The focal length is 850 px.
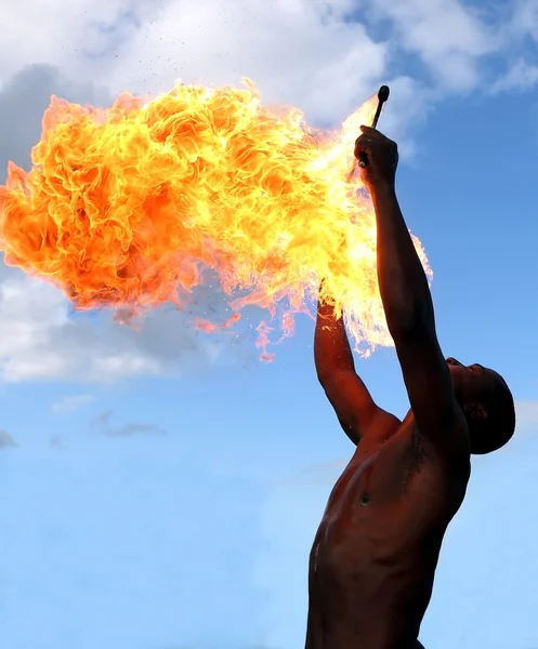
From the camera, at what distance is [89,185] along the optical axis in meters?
6.18

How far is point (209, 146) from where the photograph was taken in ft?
20.3

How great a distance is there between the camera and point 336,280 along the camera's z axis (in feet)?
18.9

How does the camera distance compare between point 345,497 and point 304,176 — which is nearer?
point 345,497

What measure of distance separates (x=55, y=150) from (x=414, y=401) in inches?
137

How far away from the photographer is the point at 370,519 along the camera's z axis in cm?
453

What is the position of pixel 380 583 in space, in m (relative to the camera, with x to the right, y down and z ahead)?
(0.57, 1.33, 4.38)

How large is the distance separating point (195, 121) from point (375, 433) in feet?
8.79

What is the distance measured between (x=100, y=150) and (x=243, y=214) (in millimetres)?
1192

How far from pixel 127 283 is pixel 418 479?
9.03 feet

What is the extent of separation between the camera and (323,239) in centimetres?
575

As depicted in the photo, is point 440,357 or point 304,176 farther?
point 304,176

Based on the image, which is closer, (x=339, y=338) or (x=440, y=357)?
(x=440, y=357)

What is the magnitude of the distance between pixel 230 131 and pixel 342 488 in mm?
2802

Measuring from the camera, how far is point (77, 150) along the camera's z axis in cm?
632

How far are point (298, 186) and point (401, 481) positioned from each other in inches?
90.4

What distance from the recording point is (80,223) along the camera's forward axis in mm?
6172

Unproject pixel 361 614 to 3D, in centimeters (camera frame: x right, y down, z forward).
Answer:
(47, 148, 435)

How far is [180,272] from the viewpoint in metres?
6.28

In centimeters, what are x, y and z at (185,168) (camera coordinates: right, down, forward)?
(-60, -113, 616)

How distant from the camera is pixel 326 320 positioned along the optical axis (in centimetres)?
594
